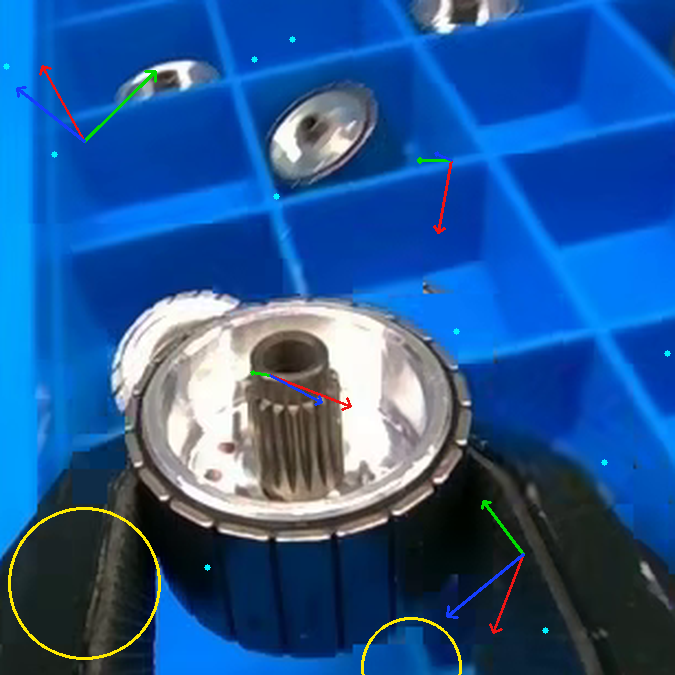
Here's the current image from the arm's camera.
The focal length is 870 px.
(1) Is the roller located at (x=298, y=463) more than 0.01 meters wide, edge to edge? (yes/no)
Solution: Yes
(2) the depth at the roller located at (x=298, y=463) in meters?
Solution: 0.088 meters
